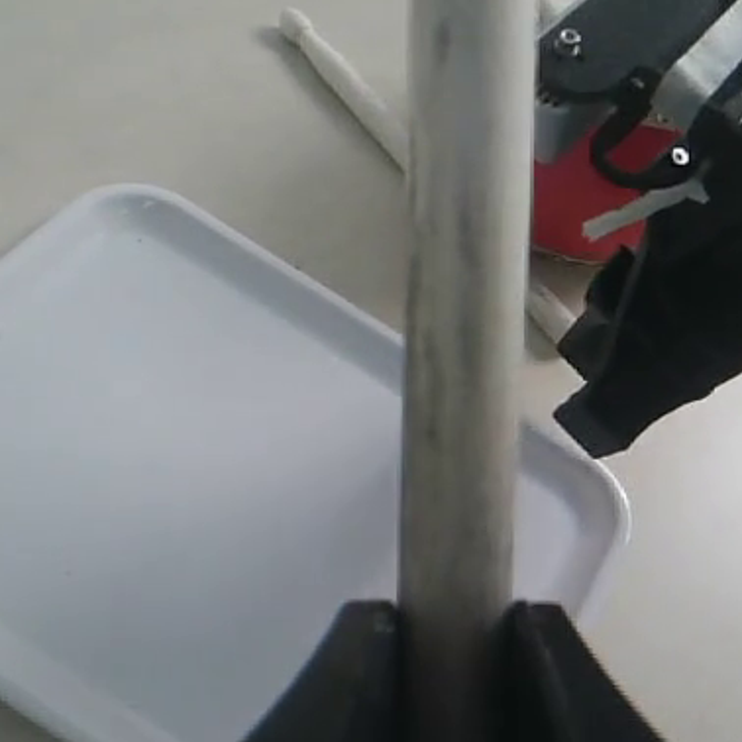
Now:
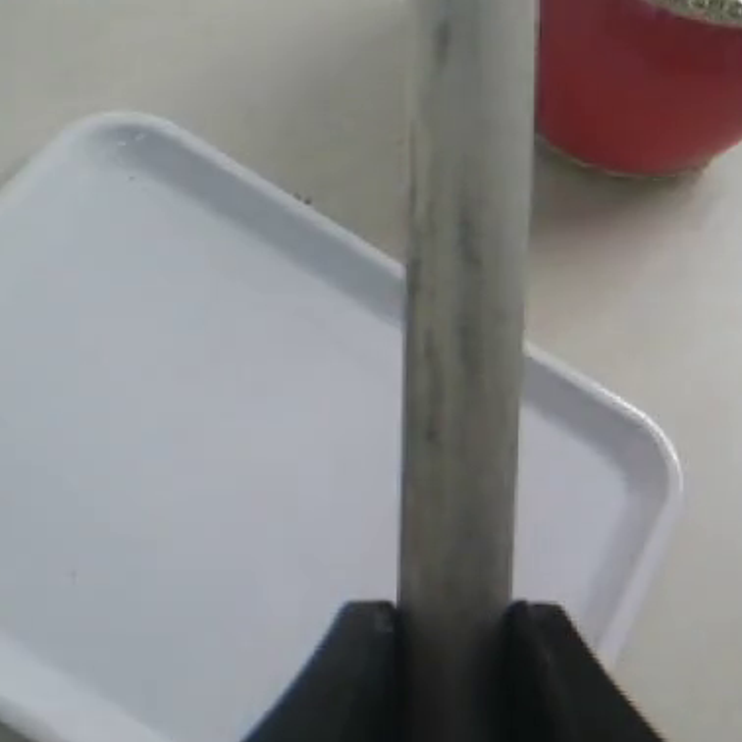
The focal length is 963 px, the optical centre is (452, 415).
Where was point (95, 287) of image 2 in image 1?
[101, 329]
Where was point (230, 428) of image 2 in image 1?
[219, 457]
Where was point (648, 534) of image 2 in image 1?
[600, 567]
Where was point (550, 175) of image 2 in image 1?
hidden
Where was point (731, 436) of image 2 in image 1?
[674, 486]
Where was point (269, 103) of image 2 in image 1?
[265, 184]
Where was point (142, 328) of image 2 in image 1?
[142, 366]
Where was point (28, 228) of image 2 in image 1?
[43, 276]
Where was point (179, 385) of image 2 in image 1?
[174, 417]
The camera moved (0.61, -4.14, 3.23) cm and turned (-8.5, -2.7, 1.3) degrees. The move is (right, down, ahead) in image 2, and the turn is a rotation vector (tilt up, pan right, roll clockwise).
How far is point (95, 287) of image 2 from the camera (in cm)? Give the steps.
In image 1: (101, 329)
Lens distortion: small
With the camera's turn undone = (101, 329) rotated by (8.5, 2.7, -1.3) degrees = (140, 192)
Shift in y = 192 − 287 = -95 px
Pixels from centre = 192 − 415 = -223 px
Depth = (focal length × move down − pixels from centre × move ahead) ÷ shift = (963 × (-4.14) − (-223) × 3.23) ÷ (-95) = (-3986.82 − (-720.29)) ÷ (-95) = -3266.53 ÷ (-95) = 34.4 cm
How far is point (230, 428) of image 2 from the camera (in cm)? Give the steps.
In image 1: (219, 457)
Lens distortion: small
With the camera's turn undone = (219, 457) rotated by (8.5, 2.7, -1.3) degrees = (265, 319)
Shift in y = 319 − 428 = -109 px
Pixels from centre = 319 − 415 = -96 px
Depth = (focal length × move down − pixels from centre × move ahead) ÷ shift = (963 × (-4.14) − (-96) × 3.23) ÷ (-109) = (-3986.82 − (-310.08)) ÷ (-109) = -3676.74 ÷ (-109) = 33.7 cm
